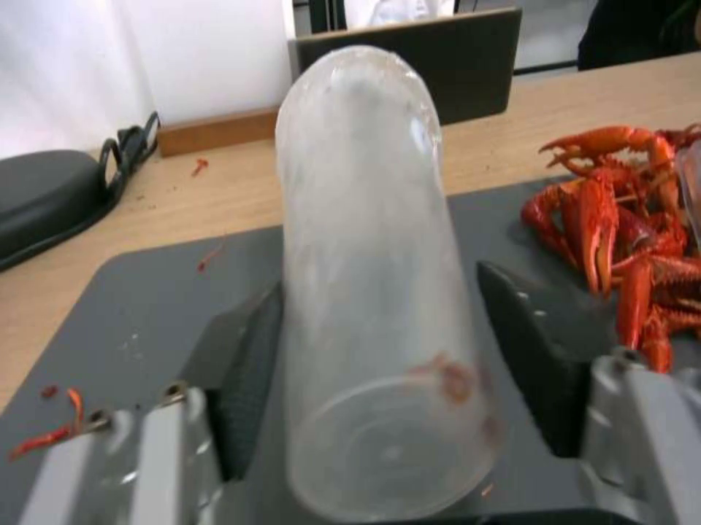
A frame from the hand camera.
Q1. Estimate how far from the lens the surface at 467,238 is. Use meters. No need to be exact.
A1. approx. 0.22 m

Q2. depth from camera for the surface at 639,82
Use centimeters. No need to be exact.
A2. approx. 43 cm

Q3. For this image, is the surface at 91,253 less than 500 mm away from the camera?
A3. yep

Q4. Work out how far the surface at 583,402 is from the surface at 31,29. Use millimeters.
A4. approx. 510 mm

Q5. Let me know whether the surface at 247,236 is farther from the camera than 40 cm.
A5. nope

